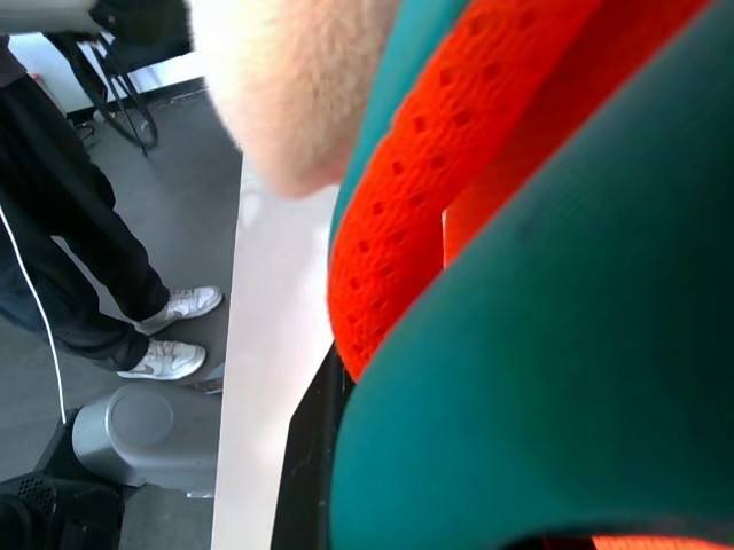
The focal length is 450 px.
**Question:** What depth would a depth sensor at the camera report for the spot at (668, 41)?
**Answer:** 0.061 metres

**Question:** I want to know how far the spot at (389, 452) is from the camera.
**Answer:** 0.062 metres

**Question:** Find the real distance, not the image one, between the spot at (564, 485) and the spot at (668, 41).
**Answer:** 0.062 metres

**Question:** The spot at (62, 315) and the spot at (87, 417): which of them is farther from the lens?
**Answer:** the spot at (62, 315)

**Question:** If I'm looking through this camera, how far away is the spot at (564, 485)?
**Answer:** 0.059 metres

**Question:** Kindly provide the distance between the spot at (411, 444) and the spot at (62, 315).
**Answer:** 0.973 metres

